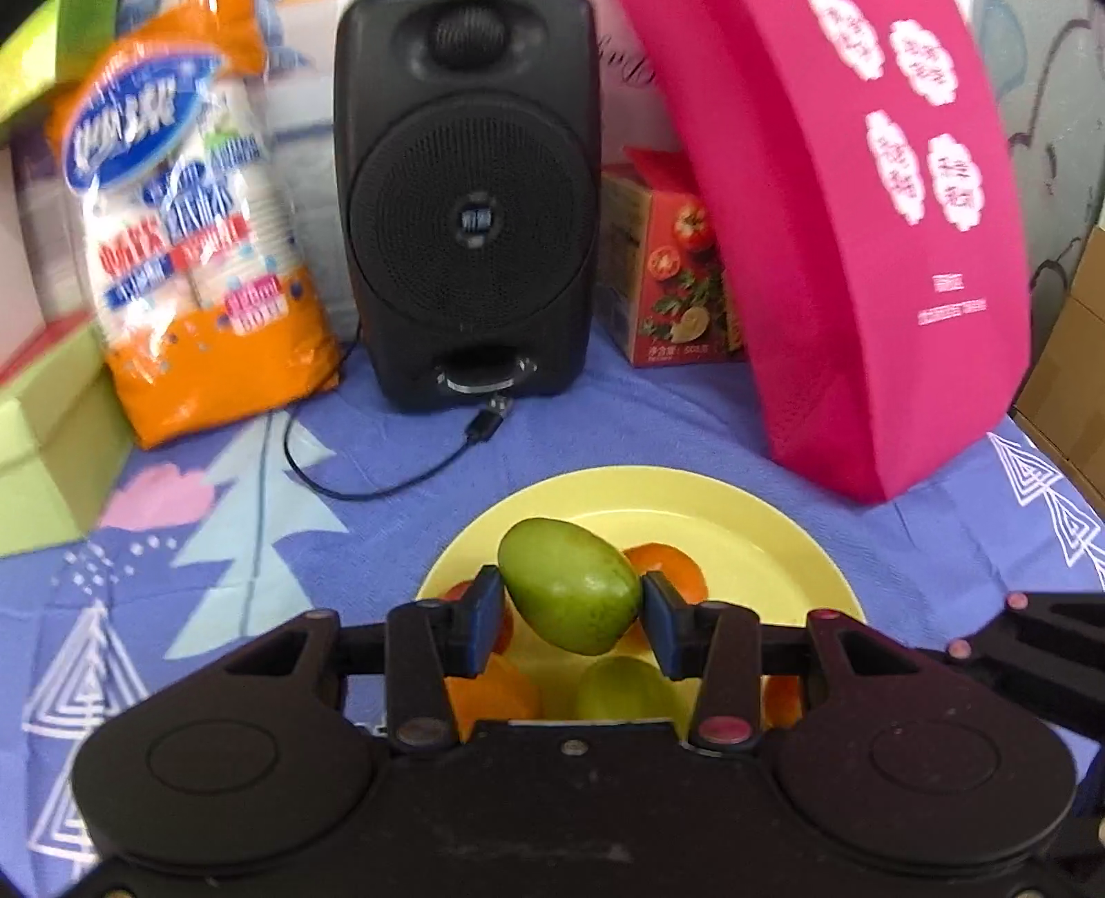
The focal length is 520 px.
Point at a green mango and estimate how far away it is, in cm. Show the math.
Position in the image: (573, 587)
Endpoints: (505, 535), (625, 630)
Span in pixels = √((625 − 505)² + (630 − 535)²) = 153 px
Real span ≈ 4.4 cm
Depth = focal length × real span ÷ span in pixels = 520 × 4.4 ÷ 153 = 15.0 cm
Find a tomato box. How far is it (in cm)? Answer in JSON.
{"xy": [665, 304], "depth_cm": 29.5}
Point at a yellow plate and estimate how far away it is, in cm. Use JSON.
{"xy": [757, 559], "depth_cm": 22.3}
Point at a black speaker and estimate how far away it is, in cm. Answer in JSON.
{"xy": [469, 144], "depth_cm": 19.4}
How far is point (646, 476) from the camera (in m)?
0.236
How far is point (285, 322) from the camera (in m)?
0.250
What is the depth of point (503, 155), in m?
0.201
